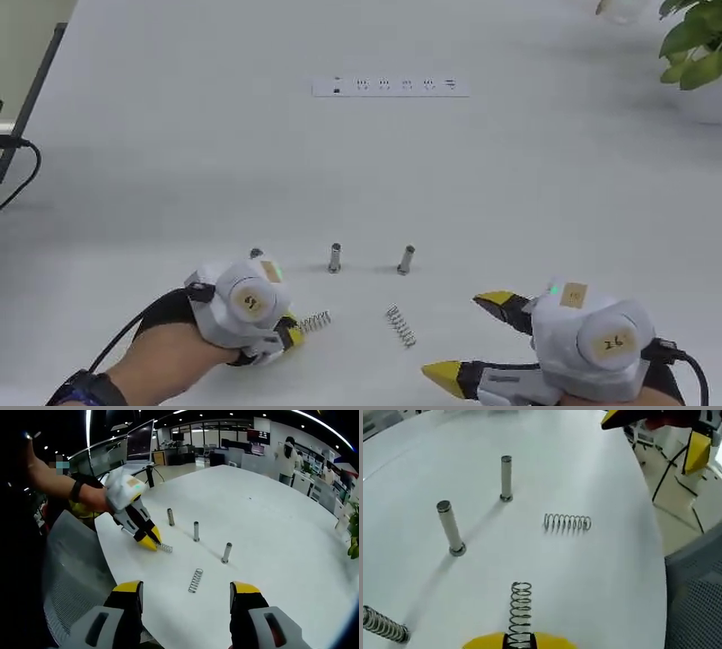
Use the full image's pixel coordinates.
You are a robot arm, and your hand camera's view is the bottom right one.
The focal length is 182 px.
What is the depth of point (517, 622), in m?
0.135
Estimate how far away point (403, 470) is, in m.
0.276
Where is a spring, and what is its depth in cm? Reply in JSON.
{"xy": [520, 609], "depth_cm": 14.2}
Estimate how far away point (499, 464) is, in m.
0.282
